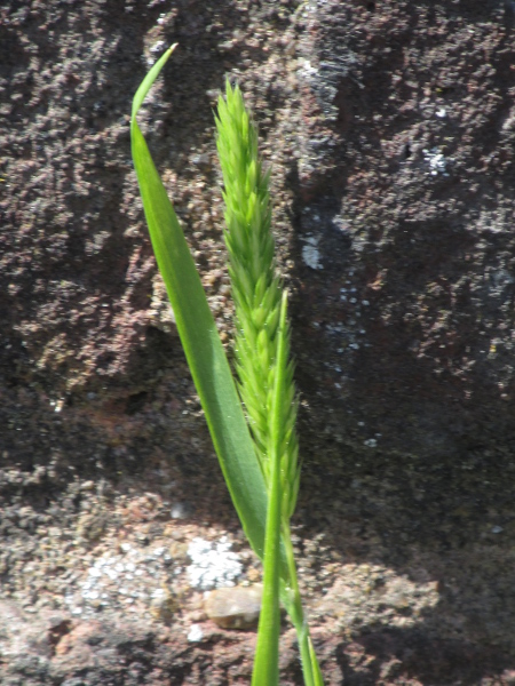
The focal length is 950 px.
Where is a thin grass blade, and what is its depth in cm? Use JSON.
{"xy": [199, 337], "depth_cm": 15.1}
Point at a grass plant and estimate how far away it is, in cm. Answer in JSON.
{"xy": [259, 361], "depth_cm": 14.9}
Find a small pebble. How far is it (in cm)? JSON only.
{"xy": [235, 606], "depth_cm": 16.9}
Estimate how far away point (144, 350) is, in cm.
16.8
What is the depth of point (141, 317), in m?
0.166
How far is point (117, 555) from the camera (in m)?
0.172
